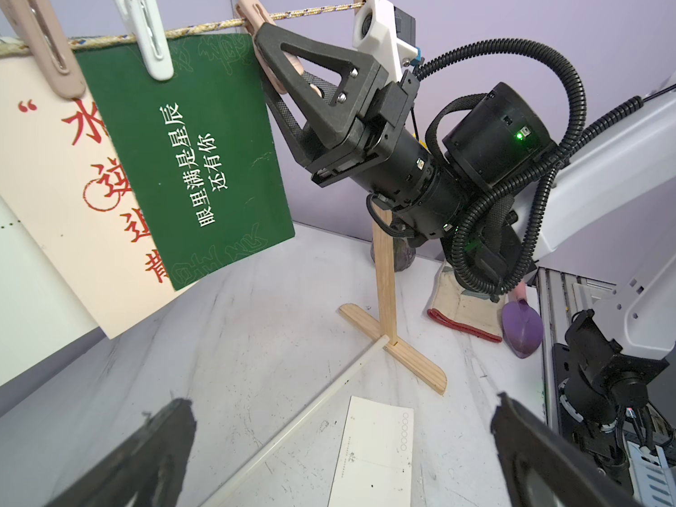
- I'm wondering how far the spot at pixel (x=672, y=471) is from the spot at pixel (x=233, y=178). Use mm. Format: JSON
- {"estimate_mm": 600}
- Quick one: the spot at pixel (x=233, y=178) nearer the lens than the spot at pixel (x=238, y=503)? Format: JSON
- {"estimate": true}
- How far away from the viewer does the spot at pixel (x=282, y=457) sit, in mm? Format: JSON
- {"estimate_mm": 402}
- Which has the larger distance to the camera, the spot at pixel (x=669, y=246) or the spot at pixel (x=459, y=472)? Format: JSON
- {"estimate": "spot at pixel (x=459, y=472)"}
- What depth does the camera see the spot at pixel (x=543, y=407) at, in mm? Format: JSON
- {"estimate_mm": 438}
